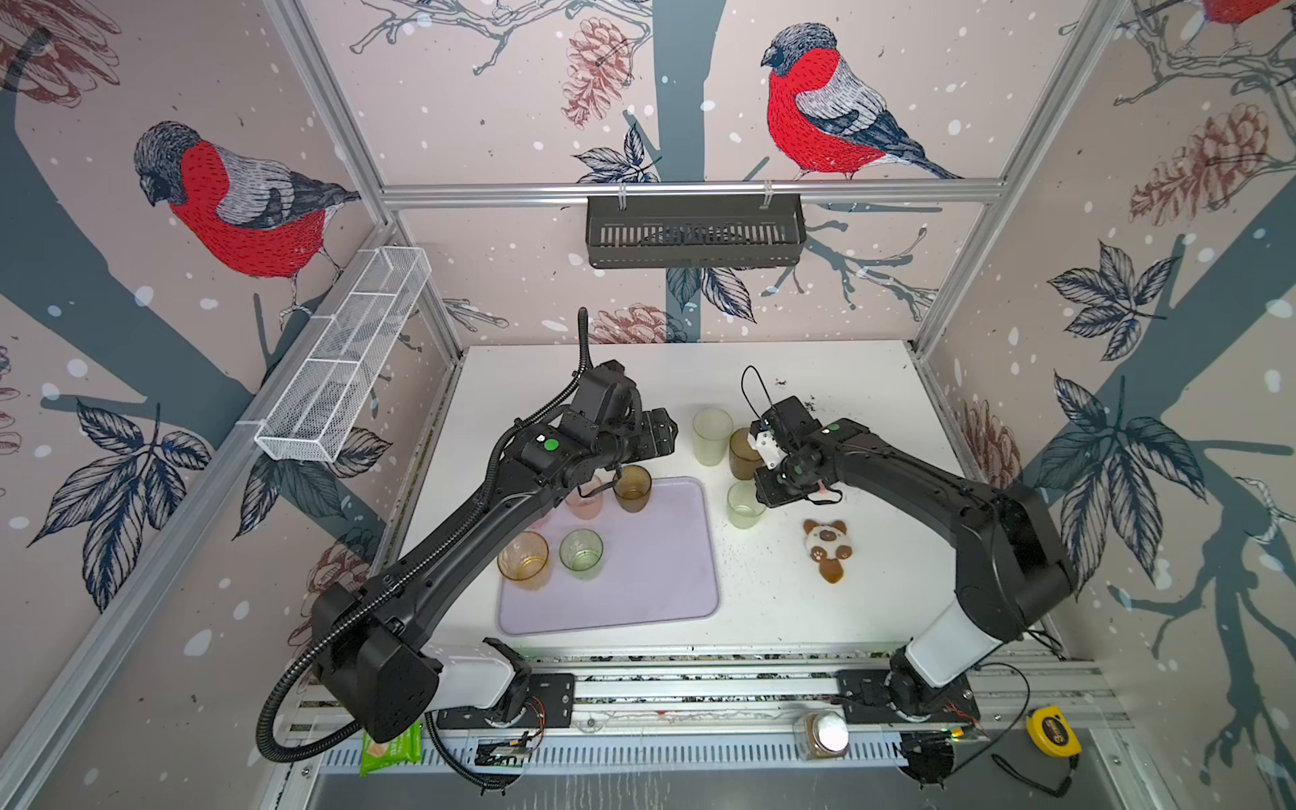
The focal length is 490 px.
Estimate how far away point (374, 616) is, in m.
0.404
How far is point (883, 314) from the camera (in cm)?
120.0
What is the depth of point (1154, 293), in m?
0.654
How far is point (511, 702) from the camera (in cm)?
65.0
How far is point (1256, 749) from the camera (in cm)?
56.4
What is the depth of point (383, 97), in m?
0.836
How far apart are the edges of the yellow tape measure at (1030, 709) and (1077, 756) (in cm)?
6.9
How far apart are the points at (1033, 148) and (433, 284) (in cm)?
121.2
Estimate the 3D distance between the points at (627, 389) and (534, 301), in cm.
67.5
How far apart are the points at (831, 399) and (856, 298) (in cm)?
25.6
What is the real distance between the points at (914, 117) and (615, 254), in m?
0.581
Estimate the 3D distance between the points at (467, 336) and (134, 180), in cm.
71.2
